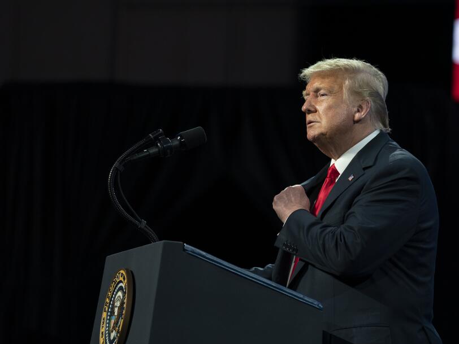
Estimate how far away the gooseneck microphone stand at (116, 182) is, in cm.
1225.9
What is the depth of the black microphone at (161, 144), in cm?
1233.8
